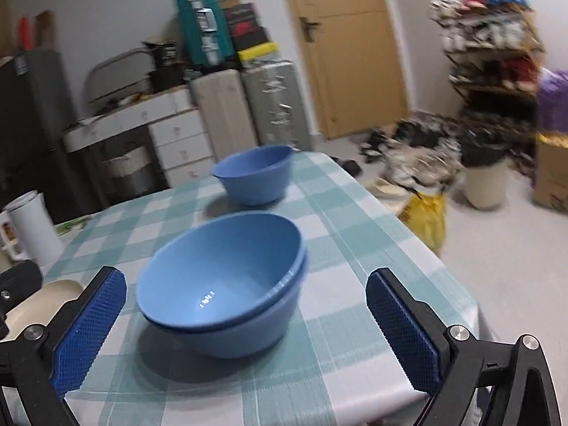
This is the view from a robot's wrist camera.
Prompt: Gust hitting the white kettle on its centre-facing side: would it move left or right in the photo?
Response: left

Prompt: To tow the white kettle closer to the centre of the photo, which side of it should the rope be tied to, right or left?
Response: right

